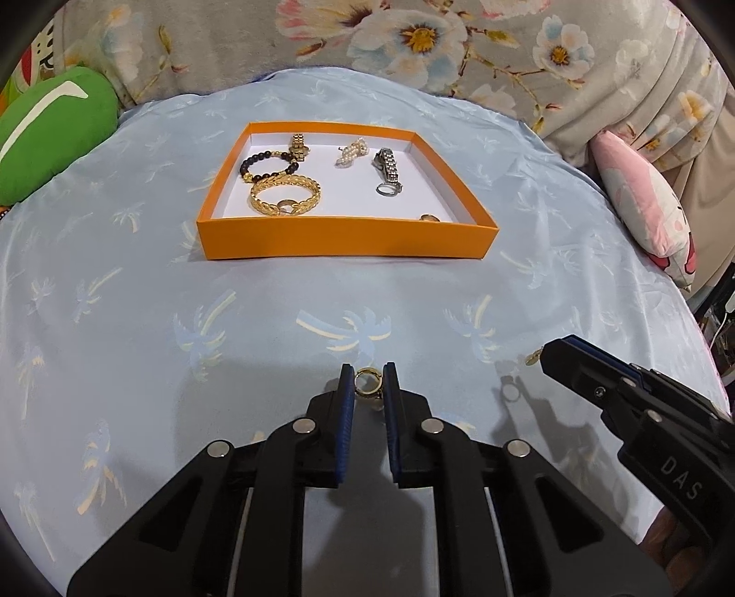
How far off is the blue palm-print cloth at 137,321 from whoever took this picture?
0.125 m
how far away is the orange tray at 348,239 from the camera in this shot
0.174 m
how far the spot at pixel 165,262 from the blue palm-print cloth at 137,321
0.049 m
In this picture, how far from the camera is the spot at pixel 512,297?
0.193 m
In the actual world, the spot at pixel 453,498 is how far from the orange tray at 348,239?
0.152 m
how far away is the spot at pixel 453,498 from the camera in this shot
0.050 m
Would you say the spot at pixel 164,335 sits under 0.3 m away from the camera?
yes
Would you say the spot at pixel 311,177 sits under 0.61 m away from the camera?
yes
